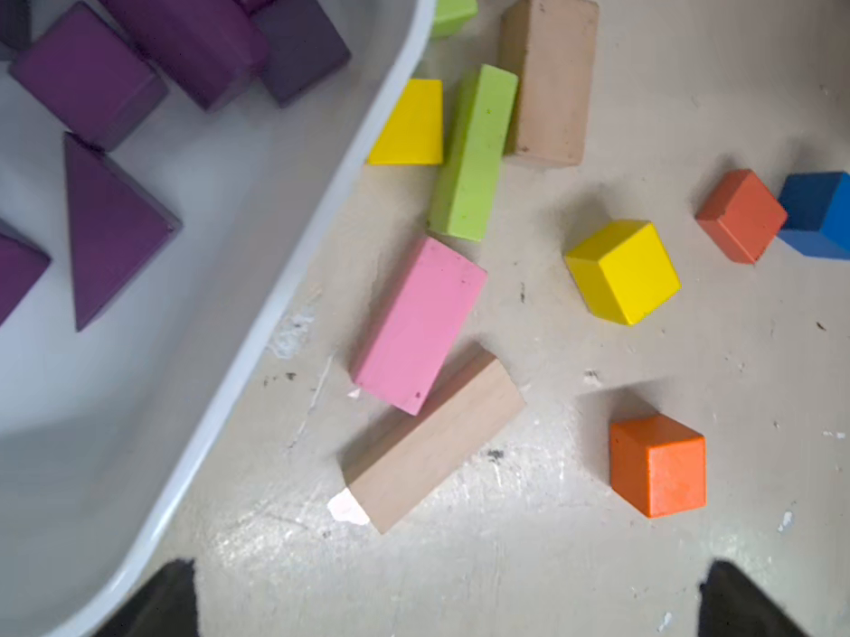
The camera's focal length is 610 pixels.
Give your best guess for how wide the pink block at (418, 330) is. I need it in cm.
2.9 centimeters wide.

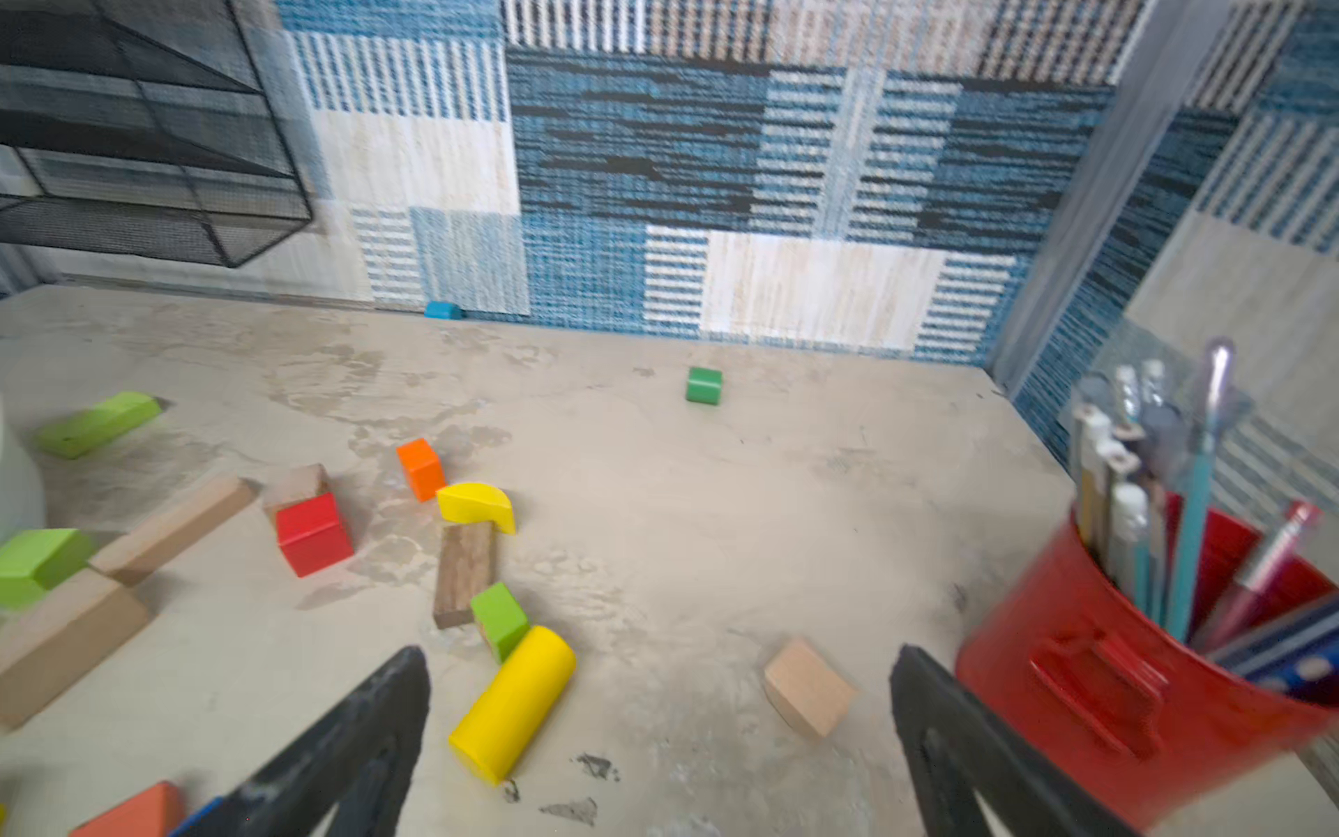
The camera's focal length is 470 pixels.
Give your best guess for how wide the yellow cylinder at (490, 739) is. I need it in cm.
2.9 centimeters wide.

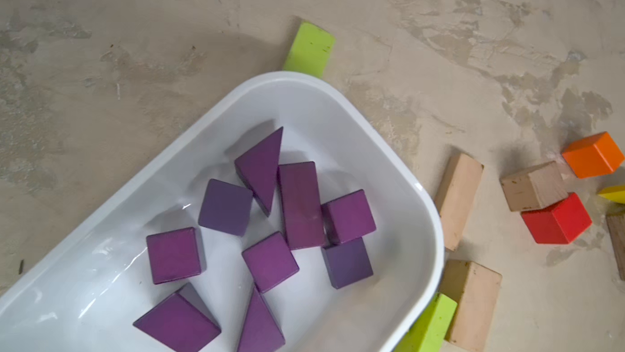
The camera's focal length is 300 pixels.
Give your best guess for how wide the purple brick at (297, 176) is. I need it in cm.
2.8 centimeters wide.

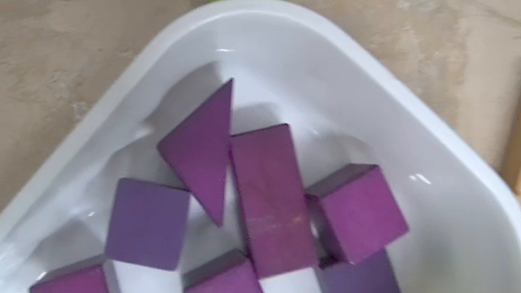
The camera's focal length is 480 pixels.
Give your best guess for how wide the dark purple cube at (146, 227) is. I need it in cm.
2.9 centimeters wide.

